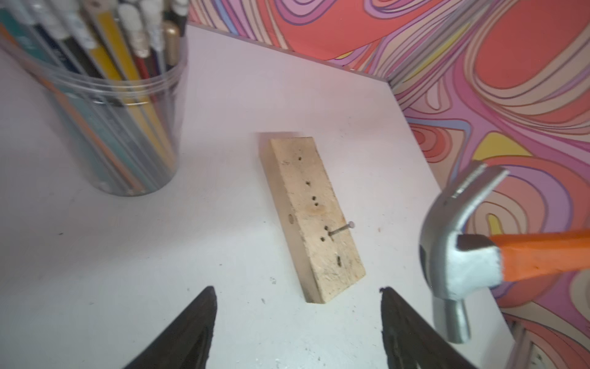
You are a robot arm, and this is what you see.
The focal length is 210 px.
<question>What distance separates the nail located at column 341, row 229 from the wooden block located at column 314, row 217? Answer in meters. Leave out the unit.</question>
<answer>0.045</answer>
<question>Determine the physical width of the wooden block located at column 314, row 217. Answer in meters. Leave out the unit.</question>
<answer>0.087</answer>
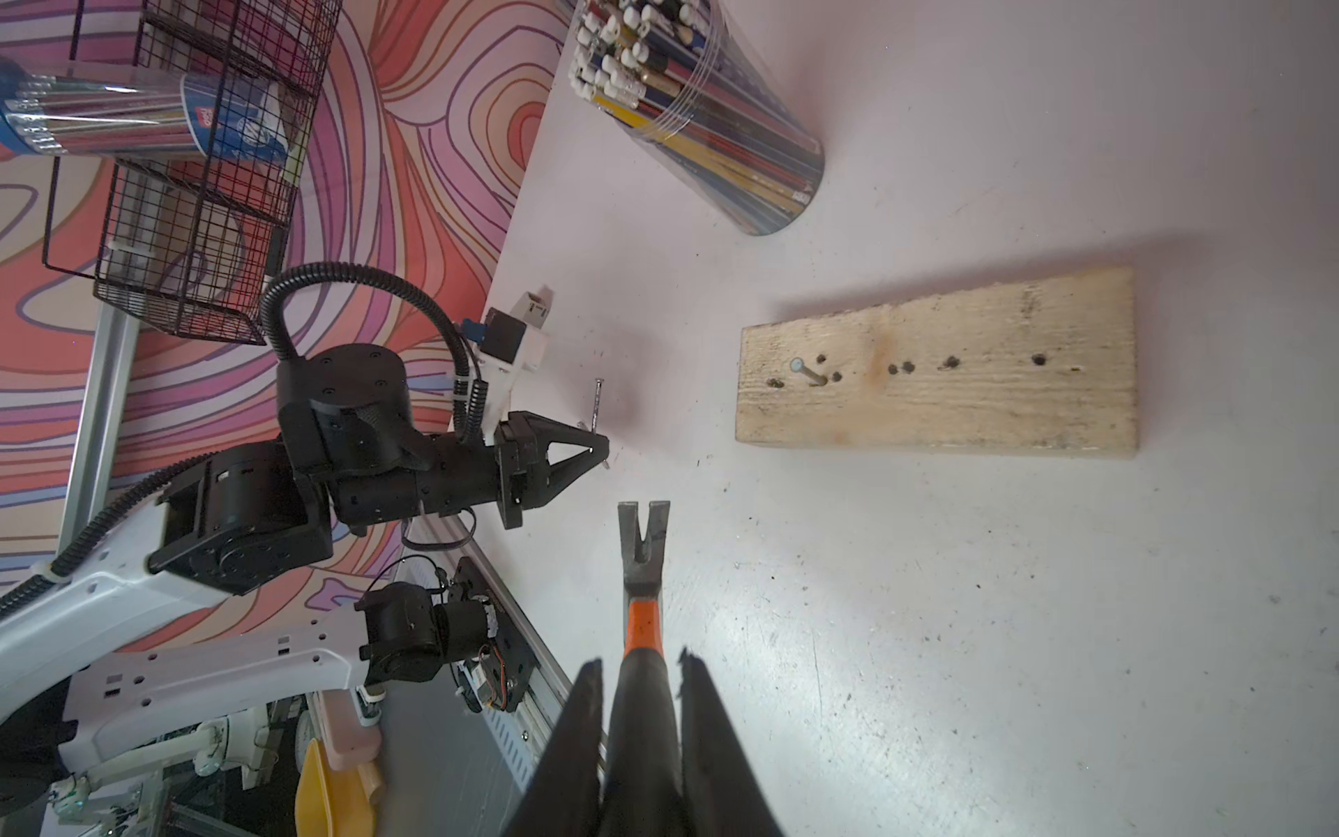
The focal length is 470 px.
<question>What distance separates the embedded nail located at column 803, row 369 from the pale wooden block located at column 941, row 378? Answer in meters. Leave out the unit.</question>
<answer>0.075</answer>
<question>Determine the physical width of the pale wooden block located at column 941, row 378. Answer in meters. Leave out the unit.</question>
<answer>0.082</answer>
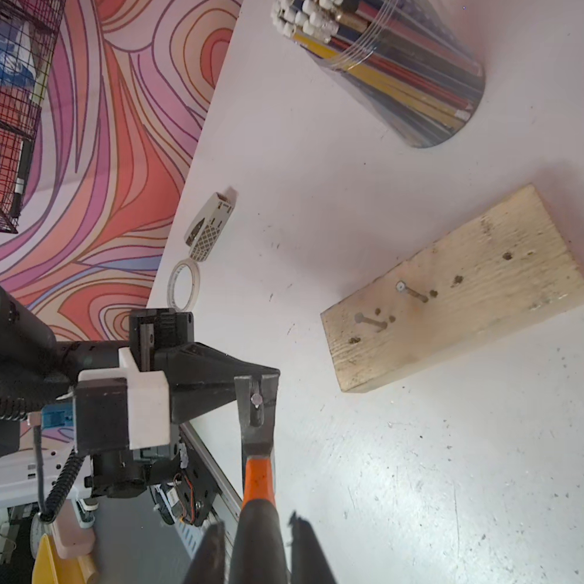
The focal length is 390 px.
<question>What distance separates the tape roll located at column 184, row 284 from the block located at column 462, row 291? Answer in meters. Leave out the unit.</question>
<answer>0.473</answer>
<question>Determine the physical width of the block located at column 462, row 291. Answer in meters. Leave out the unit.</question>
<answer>0.085</answer>
